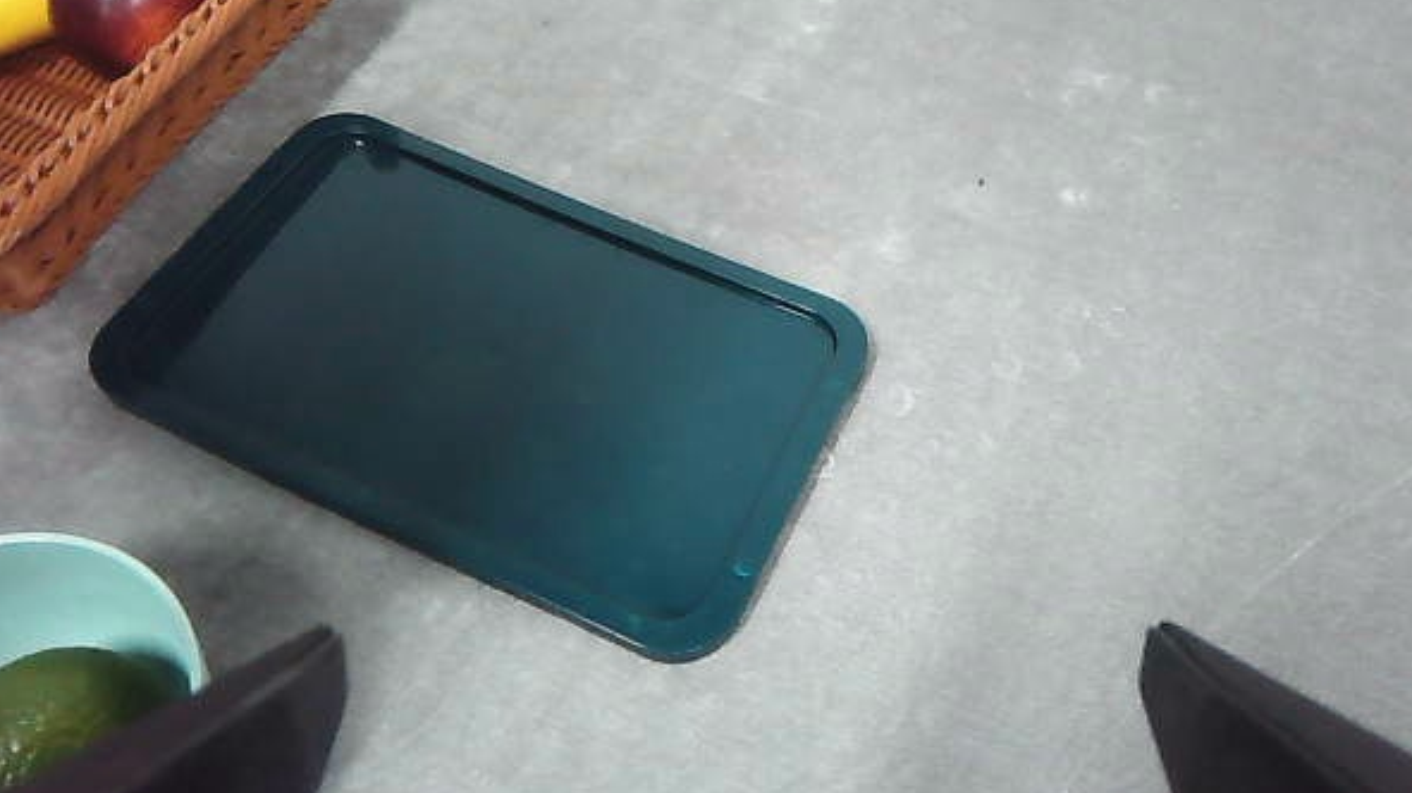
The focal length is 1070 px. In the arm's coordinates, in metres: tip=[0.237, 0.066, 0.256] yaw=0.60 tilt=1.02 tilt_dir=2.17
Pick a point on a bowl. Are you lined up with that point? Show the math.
Bowl: at (56, 588)
Going straight down, the gripper lands: below the picture
Gap right in the picture ≈ -0.212 m
Gap up in the picture ≈ 0.103 m
Picture right, in the arm's axes = (cos(yaw), sin(yaw)) = (cos(0.60), sin(0.60)) = (0.825, 0.565)
Picture up, in the arm's axes = (-sin(yaw), cos(yaw)) = (-0.565, 0.825)
Move = gap right · picture right + gap up · picture up = -0.212 · (0.825, 0.565) + 0.103 · (-0.565, 0.825) = (-0.233, -0.035) m
Target = tip + move = (0.237, 0.066) + (-0.233, -0.035) = (0.004, 0.031) m
Length of the move = √((-0.233)² + (-0.035)²) = 0.236 m
Lined up (within 0.02 m)? 0.236 ≥ 0.02, so no
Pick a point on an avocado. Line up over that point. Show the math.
Avocado: at (46, 717)
Going straight down, the gripper lands: below the picture
Gap right in the picture ≈ -0.190 m
Gap up in the picture ≈ 0.057 m
Picture right, in the arm's axes = (cos(yaw), sin(yaw)) = (cos(0.60), sin(0.60)) = (0.825, 0.565)
Picture up, in the arm's axes = (-sin(yaw), cos(yaw)) = (-0.565, 0.825)
Move = gap right · picture right + gap up · picture up = -0.190 · (0.825, 0.565) + 0.057 · (-0.565, 0.825) = (-0.189, -0.060) m
Target = tip + move = (0.237, 0.066) + (-0.189, -0.060) = (0.048, 0.006) m
Length of the move = √((-0.189)² + (-0.060)²) = 0.198 m
Lined up before moving (within 0.02 m)? 0.198 ≥ 0.02, so no
